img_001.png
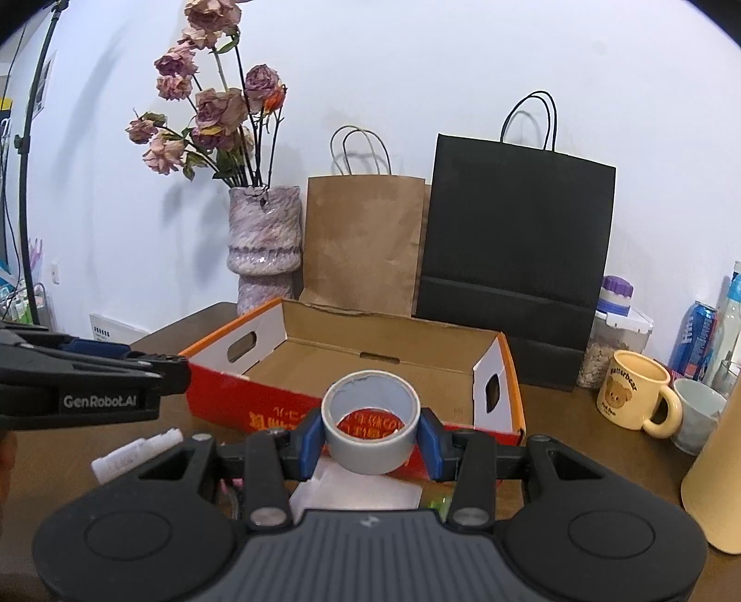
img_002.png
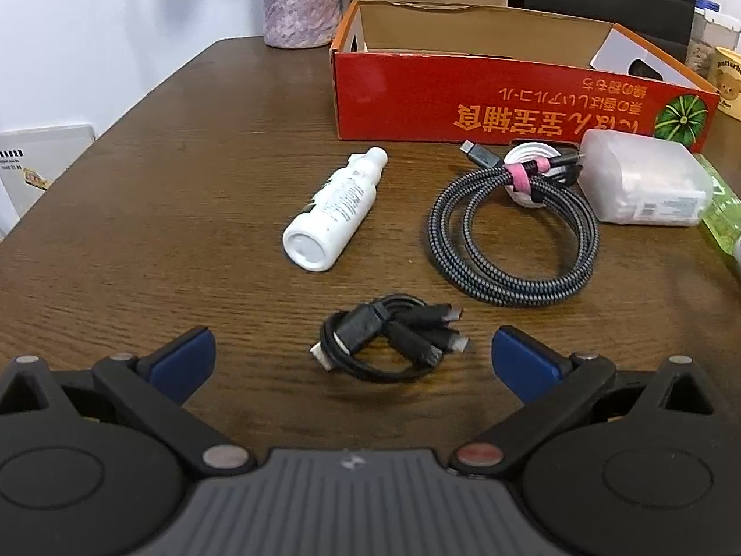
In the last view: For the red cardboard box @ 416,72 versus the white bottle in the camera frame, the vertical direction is up.
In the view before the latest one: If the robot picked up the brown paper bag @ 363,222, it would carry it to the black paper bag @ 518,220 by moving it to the right in the frame.
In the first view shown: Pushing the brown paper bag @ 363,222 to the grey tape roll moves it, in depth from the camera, closer
